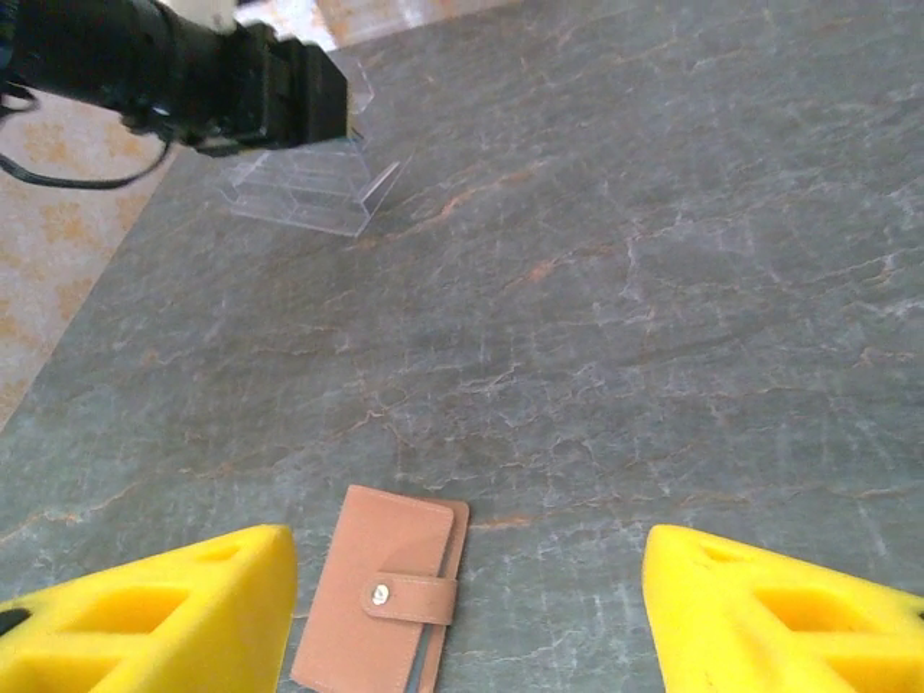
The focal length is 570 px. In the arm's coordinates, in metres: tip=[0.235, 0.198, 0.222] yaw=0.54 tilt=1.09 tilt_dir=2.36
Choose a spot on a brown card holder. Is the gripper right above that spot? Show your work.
Brown card holder: pixel (383, 607)
Where the gripper would land: (663, 651)
Offset right in the image ≈ -0.133 m
Offset up in the image ≈ 0.023 m
Image right, in the arm's axes = (cos(yaw), sin(yaw)) = (cos(0.54), sin(0.54)) = (0.858, 0.514)
Image up, in the arm's axes = (-sin(yaw), cos(yaw)) = (-0.514, 0.858)
Move = offset right × image right + offset up × image up = -0.133 × (0.858, 0.514) + 0.023 × (-0.514, 0.858) = (-0.126, -0.049) m
Target = tip + move = (0.235, 0.198) + (-0.126, -0.049) = (0.109, 0.149) m
Distance to move = √((-0.126)² + (-0.049)²) = 0.135 m
Lined up (within 0.02 m)? 0.135 ≥ 0.02, so no
